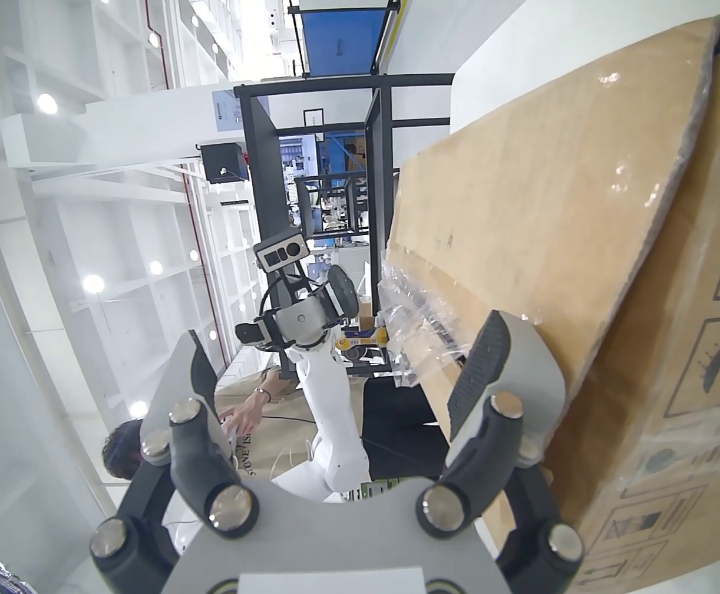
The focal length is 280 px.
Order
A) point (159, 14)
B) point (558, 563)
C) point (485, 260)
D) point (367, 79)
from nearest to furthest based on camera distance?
1. point (558, 563)
2. point (485, 260)
3. point (367, 79)
4. point (159, 14)

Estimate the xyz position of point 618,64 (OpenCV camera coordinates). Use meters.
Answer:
(0.069, -0.062, 0.071)

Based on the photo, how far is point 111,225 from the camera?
11.757 ft

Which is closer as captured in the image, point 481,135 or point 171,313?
point 481,135

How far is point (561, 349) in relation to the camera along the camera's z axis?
0.08 metres

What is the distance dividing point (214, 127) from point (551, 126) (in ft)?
13.28

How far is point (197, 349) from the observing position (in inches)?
3.83

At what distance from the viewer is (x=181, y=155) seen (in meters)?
3.27

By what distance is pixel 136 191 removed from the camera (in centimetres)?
388.0

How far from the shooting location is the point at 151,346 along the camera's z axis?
400.0 cm

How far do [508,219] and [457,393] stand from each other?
0.07 metres

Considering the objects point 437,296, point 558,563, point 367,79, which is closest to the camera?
point 558,563

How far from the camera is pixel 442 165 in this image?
18.5 cm

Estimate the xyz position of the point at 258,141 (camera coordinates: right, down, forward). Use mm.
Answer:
(-250, -372, 689)

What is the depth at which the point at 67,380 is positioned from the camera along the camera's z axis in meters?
2.81

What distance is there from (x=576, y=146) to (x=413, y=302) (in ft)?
0.48

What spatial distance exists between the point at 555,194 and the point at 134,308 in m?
4.89

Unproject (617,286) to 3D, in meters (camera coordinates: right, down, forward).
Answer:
(0.065, -0.002, 0.070)

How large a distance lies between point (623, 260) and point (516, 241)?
0.133 ft

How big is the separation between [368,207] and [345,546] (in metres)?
1.00

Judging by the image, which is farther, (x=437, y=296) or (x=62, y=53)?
(x=62, y=53)

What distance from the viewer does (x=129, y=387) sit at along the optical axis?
3.57 metres

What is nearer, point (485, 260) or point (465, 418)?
point (465, 418)
